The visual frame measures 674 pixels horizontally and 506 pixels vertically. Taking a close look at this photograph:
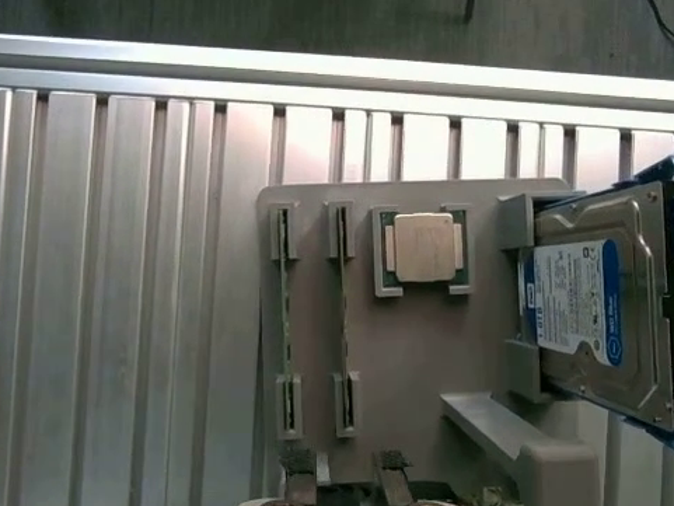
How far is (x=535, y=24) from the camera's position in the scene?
1303 millimetres

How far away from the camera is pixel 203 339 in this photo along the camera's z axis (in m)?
0.36

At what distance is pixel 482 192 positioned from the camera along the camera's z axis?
0.37m

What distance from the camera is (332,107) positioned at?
1.228 ft

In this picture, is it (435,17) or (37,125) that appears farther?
(435,17)

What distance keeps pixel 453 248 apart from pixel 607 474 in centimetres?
18.8

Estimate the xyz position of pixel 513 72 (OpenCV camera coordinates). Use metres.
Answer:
(0.122, -0.125, 0.385)

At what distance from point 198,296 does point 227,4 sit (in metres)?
1.07

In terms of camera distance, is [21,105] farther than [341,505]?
Yes

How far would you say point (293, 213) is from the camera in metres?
0.34

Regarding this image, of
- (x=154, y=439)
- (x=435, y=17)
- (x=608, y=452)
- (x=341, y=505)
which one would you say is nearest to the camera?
(x=341, y=505)

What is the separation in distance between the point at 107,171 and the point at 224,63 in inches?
4.20

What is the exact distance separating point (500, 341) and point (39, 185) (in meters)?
0.32

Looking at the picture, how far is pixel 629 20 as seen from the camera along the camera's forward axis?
4.354 feet

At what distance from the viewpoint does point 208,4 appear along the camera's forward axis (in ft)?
4.04

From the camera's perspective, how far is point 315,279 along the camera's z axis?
1.181 feet

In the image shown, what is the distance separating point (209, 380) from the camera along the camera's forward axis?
356mm

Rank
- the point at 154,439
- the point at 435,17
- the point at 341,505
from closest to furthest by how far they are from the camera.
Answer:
the point at 341,505 → the point at 154,439 → the point at 435,17

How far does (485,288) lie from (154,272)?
0.716 feet

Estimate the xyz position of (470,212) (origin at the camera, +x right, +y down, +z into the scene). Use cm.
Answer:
(8.6, -2.6, 36.0)

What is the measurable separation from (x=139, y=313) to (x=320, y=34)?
104.8cm

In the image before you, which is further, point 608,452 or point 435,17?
point 435,17

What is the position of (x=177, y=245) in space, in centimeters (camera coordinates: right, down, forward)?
(-10.5, -0.5, 36.0)
